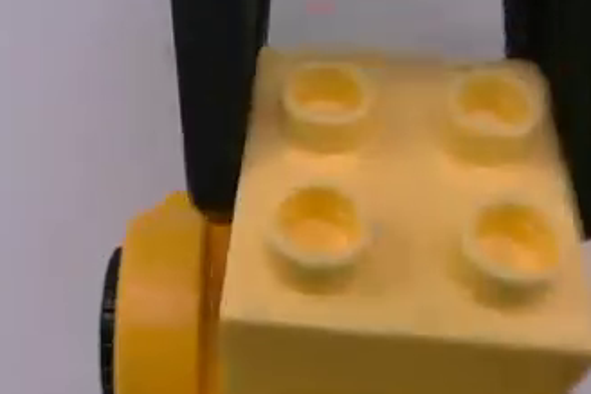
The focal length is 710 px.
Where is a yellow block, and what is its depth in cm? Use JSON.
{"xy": [408, 279], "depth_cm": 6.5}
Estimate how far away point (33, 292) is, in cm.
13.4
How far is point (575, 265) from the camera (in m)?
0.065
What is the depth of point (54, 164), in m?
0.154
